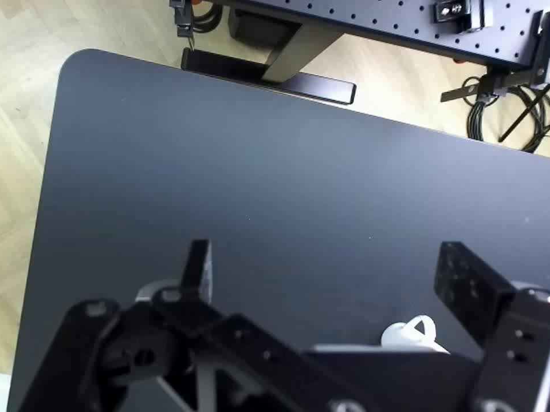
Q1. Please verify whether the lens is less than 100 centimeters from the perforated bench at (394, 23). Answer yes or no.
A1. Yes.

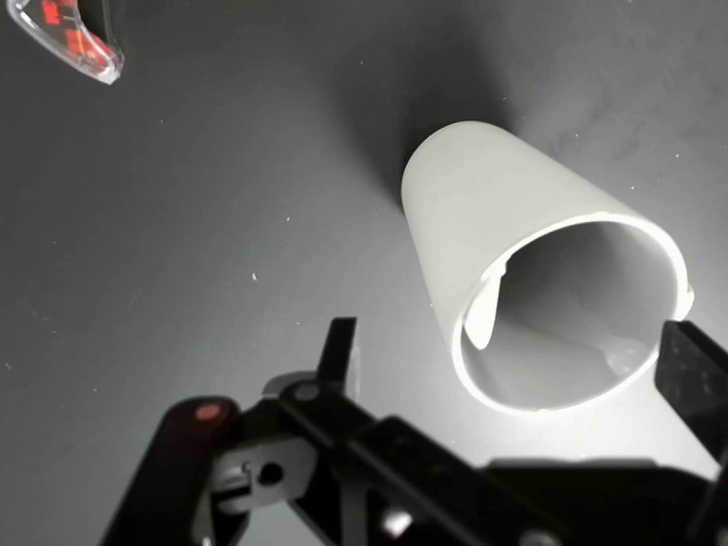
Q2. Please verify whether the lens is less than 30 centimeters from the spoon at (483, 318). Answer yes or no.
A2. Yes.

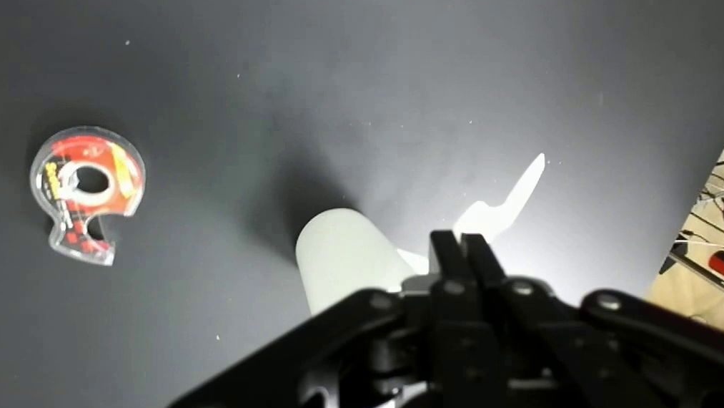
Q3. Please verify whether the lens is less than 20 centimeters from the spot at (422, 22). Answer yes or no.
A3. No.

